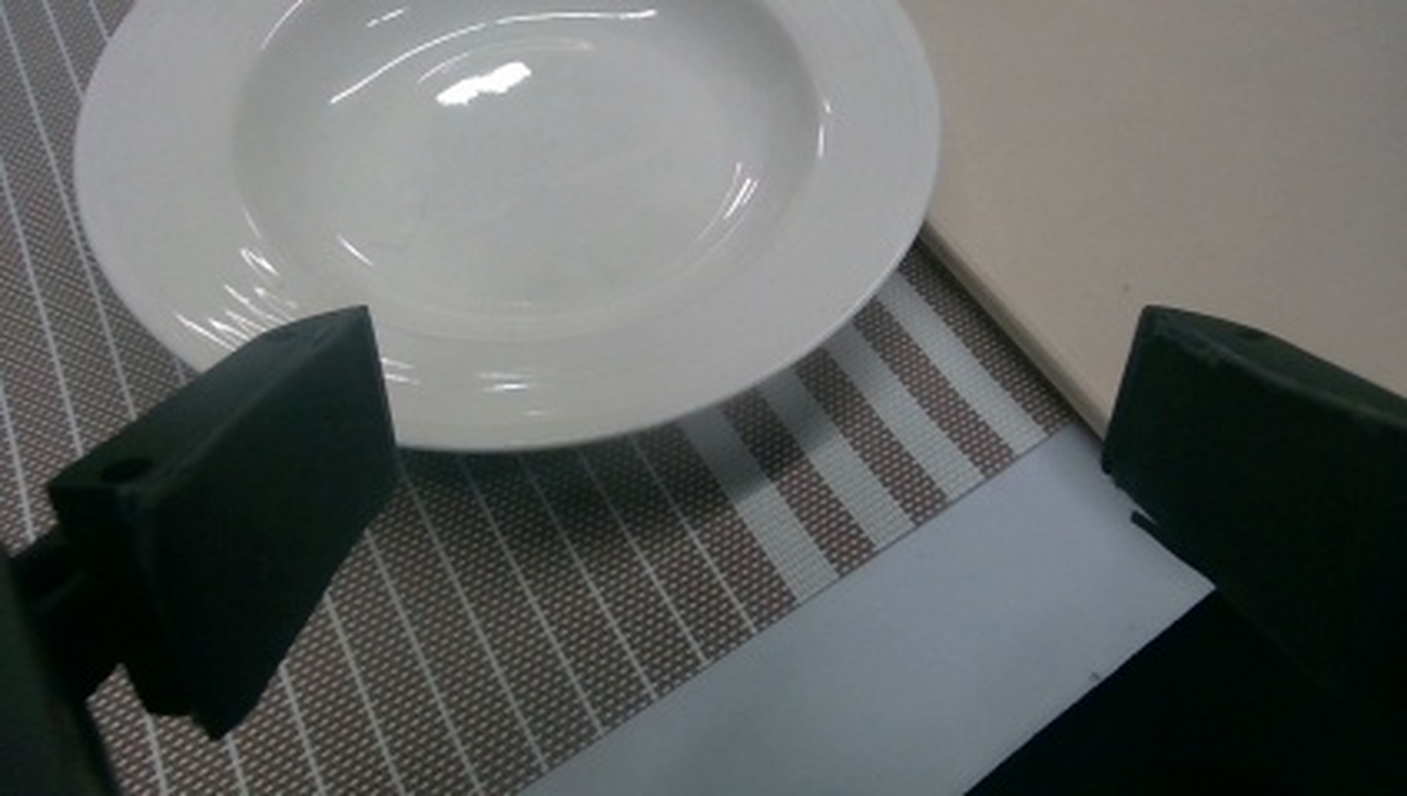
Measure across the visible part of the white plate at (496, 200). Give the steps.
True span ≈ 18.6 cm
Edges: (87, 225), (914, 225)
Span in pixels = 914 - 87 = 827 px
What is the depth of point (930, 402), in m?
0.188
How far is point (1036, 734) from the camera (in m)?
0.152
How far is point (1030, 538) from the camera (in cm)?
17.3
